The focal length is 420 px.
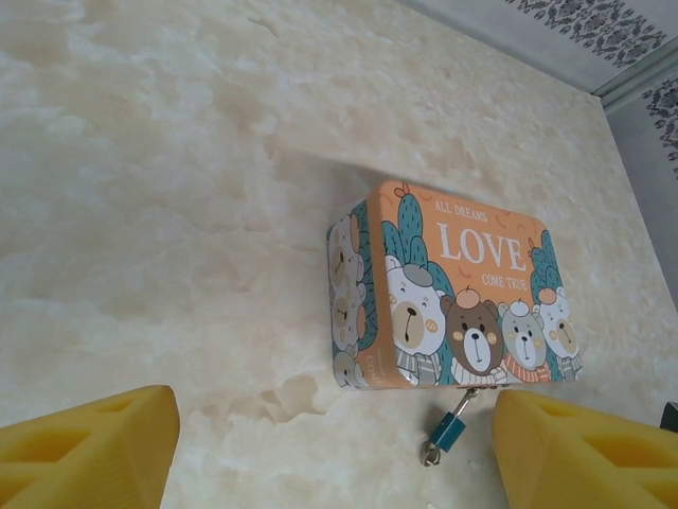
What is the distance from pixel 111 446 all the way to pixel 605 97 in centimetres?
88.8

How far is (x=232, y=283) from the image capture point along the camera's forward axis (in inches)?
10.70

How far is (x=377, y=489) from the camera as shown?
273mm

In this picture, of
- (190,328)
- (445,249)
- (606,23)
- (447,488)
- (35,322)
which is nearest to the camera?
(35,322)

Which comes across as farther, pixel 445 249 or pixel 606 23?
pixel 606 23

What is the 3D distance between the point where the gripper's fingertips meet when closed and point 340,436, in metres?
0.198

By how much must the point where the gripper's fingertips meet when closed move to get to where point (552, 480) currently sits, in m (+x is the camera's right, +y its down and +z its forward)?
(0.037, 0.004, -0.023)

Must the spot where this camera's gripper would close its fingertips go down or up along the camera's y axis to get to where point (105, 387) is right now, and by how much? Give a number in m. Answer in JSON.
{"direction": "down", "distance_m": 0.034}

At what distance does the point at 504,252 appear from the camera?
304 millimetres

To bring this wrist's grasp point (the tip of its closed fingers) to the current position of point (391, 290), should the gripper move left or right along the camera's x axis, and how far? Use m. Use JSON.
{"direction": "right", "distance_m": 0.033}

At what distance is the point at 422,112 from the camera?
43.4cm

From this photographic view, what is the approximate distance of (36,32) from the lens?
262 millimetres

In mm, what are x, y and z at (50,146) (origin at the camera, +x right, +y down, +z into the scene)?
(-167, -66, 244)

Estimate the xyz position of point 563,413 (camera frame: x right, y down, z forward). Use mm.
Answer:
(44, 29, 79)

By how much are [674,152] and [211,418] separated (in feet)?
2.544

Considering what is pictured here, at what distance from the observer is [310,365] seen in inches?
11.02

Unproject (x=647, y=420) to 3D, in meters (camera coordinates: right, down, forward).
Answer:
(0.346, 0.178, 0.451)

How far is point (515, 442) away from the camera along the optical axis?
8.4 cm

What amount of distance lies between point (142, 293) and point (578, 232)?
49.9 centimetres

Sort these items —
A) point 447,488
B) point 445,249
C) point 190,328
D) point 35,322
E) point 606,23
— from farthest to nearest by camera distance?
1. point 606,23
2. point 447,488
3. point 445,249
4. point 190,328
5. point 35,322

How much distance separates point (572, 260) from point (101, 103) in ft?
1.620

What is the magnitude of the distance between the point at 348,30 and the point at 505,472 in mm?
430

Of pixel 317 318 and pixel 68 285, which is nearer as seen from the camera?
pixel 68 285

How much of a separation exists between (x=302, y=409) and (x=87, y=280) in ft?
0.490

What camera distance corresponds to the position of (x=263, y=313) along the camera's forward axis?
27.5 cm

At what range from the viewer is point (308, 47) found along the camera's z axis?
38.2 centimetres

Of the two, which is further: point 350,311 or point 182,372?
point 350,311
